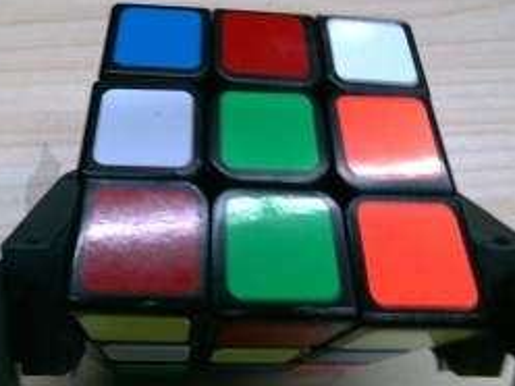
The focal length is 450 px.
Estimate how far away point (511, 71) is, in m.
0.158
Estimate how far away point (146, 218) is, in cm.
5.6
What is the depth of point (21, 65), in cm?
14.7
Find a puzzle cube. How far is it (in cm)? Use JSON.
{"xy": [270, 158], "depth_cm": 6.1}
